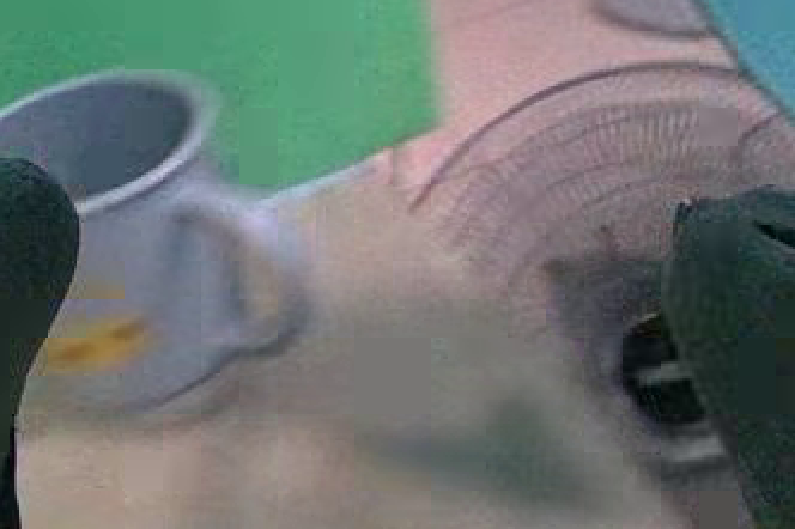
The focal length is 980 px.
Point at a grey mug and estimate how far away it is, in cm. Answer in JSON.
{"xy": [159, 314], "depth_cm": 29.1}
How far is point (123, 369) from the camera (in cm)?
29.5
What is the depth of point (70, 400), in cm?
30.6
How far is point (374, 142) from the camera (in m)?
0.40
